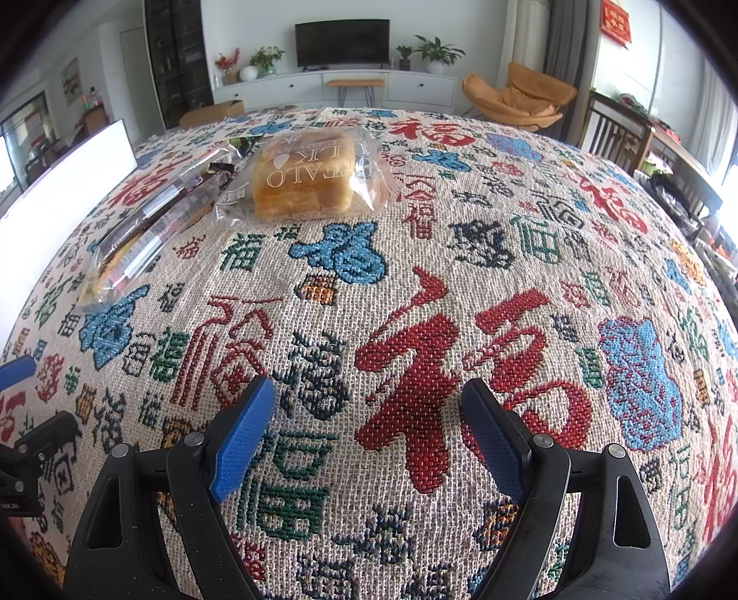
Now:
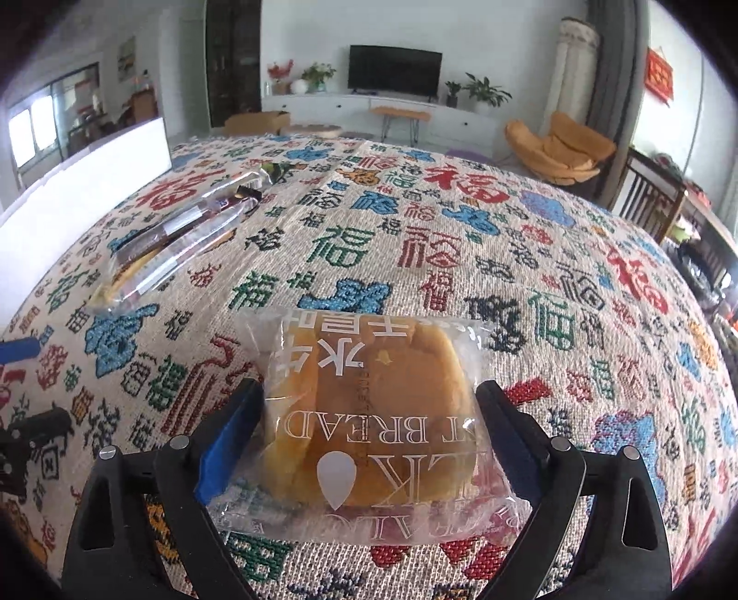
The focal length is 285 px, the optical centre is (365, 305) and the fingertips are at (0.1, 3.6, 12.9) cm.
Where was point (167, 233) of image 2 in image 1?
[147, 216]
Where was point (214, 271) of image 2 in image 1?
[199, 242]
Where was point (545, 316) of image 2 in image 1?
[528, 234]
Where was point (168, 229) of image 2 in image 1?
[148, 212]
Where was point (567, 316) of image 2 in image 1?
[550, 233]
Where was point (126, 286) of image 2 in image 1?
[113, 274]
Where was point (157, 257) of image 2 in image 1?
[140, 240]
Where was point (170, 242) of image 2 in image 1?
[151, 224]
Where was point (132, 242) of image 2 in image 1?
[112, 232]
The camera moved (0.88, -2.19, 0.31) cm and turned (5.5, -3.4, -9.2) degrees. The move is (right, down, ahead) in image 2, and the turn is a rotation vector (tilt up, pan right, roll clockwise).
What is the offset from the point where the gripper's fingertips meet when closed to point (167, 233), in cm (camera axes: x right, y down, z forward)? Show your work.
Same point in image 1: (147, 216)
Lens distortion: too large to triangulate
Depth by eye: about 18.3 cm
Right of the camera: about -15.9 cm
Down from the camera: about -5.8 cm
Offset = (right, down, depth) - fingertips = (-15.9, -5.8, 18.3) - (0.1, 3.6, 12.9) = (-16.0, -9.4, 5.4) cm
Between the fingers? no
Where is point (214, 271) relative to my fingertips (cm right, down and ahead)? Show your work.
Same point in image 1: (199, 242)
Lens distortion: too large to triangulate
Depth by eye: about 19.3 cm
Right of the camera: about -11.4 cm
Down from the camera: about -2.6 cm
Offset = (right, down, depth) - fingertips = (-11.4, -2.6, 19.3) - (0.1, 3.6, 12.9) = (-11.5, -6.2, 6.4) cm
Between the fingers? no
